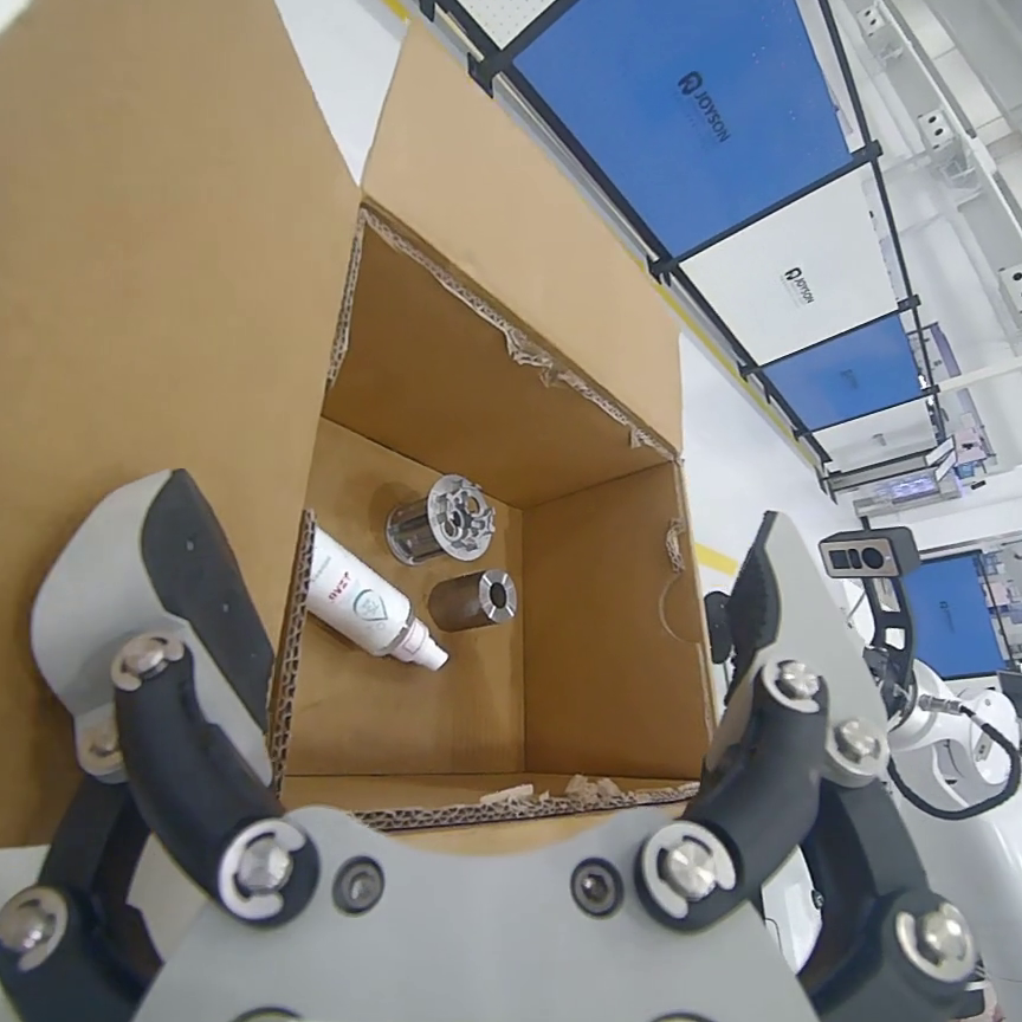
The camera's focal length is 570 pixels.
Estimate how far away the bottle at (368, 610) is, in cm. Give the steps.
True span ~ 3.8 cm
Opposite edges: (348, 637), (389, 584)
Apparent span = sqrt((389 - 348)**2 + (637 - 584)**2) = 67 px
Distance = focal length * true span / apparent span = 570 * 3.8 / 67 = 32.3 cm
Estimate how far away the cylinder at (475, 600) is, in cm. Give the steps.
True span ~ 6.1 cm
Opposite edges: (430, 610), (516, 592)
Apparent span = sqrt((516 - 430)**2 + (610 - 592)**2) = 88 px
Distance = focal length * true span / apparent span = 570 * 6.1 / 88 = 39.5 cm
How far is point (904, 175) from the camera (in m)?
4.960
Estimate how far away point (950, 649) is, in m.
4.957
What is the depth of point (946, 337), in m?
5.091
